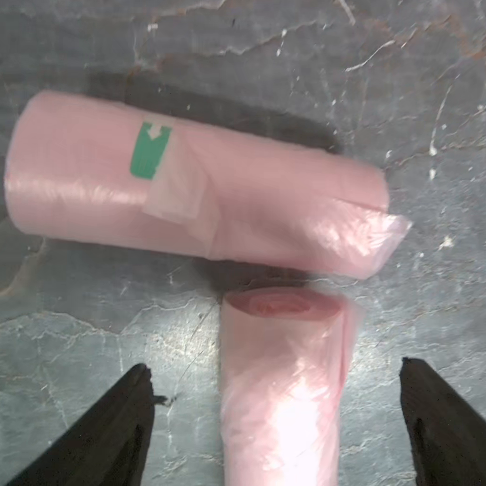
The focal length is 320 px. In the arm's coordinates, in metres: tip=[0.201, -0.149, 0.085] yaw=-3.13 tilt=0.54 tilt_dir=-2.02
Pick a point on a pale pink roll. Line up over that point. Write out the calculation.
Pale pink roll: pixel (287, 329)
Going straight down, the gripper lands at: (260, 345)
Offset right in the picture ≈ 0.010 m
Offset up in the picture ≈ 0.006 m
Picture right, in the arm's axes = (cos(yaw), sin(yaw)) = (cos(-3.13), sin(-3.13)) = (-1.000, -0.012)
Picture up, in the arm's axes = (-sin(yaw), cos(yaw)) = (0.012, -1.000)
Move = offset right × picture right + offset up × picture up = 0.010 × (-1.000, -0.012) + 0.006 × (0.012, -1.000) = (-0.010, -0.006) m
Goal = tip + move = (0.201, -0.149) + (-0.010, -0.006) = (0.191, -0.155) m
Distance to move = √((-0.010)² + (-0.006)²) = 0.012 m
Lined up before moving (within 0.02 m)? 0.012 < 0.02, so yes
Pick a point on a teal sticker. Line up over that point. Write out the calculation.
Teal sticker: pixel (151, 143)
Going straight down, the gripper lands at: (260, 345)
Offset right in the picture ≈ -0.039 m
Offset up in the picture ≈ 0.070 m
Picture right, in the arm's axes = (cos(yaw), sin(yaw)) = (cos(-3.13), sin(-3.13)) = (-1.000, -0.012)
Picture up, in the arm's axes = (-sin(yaw), cos(yaw)) = (0.012, -1.000)
Move = offset right × picture right + offset up × picture up = -0.039 × (-1.000, -0.012) + 0.070 × (0.012, -1.000) = (0.040, -0.070) m
Goal = tip + move = (0.201, -0.149) + (0.040, -0.070) = (0.241, -0.219) m
Distance to move = √(0.040² + (-0.070)²) = 0.081 m
Lined up before moving (within 0.02 m)? 0.081 ≥ 0.02, so no
